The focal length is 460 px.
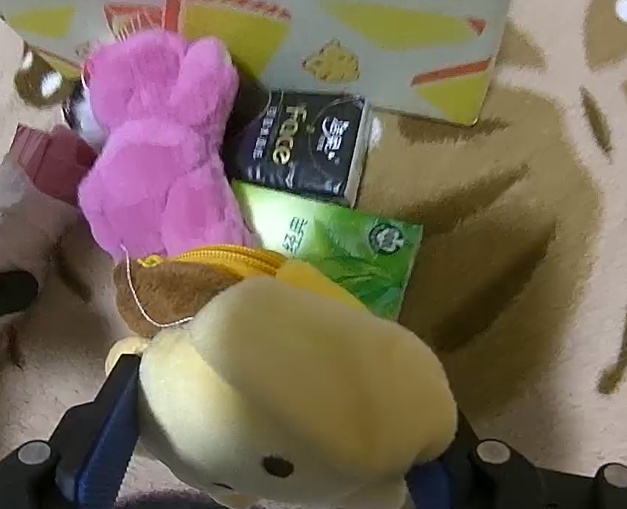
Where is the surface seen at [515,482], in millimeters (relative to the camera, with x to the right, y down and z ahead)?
(37, 40, 68)

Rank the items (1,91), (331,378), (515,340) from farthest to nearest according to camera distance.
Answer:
(1,91) → (515,340) → (331,378)

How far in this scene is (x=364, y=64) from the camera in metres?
0.169

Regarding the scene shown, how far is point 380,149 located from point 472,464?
0.147 meters

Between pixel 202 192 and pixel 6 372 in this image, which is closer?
pixel 202 192

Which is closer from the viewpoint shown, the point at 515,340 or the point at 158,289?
the point at 158,289

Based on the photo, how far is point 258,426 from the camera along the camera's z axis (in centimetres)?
8.2

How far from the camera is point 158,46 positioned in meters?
0.155

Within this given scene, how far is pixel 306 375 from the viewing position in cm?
8.0

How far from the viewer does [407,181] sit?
190 millimetres

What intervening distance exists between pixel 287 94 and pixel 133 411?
0.468 feet

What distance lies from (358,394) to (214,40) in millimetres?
142

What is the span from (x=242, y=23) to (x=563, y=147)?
0.488 ft

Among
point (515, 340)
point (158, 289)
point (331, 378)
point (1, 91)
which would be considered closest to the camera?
point (331, 378)

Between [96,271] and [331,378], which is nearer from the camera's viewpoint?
[331,378]

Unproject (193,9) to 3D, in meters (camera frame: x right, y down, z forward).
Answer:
(-0.045, -0.097, 0.156)

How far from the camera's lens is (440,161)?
190mm

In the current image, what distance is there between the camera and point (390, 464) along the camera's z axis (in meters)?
0.077

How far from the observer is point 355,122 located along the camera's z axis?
6.90 inches

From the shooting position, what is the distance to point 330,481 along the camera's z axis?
0.083 metres

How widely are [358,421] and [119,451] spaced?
0.160ft

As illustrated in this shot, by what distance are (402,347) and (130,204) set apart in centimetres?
10.4

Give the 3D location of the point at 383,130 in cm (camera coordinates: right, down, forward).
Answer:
(3.2, -5.5, 19.9)
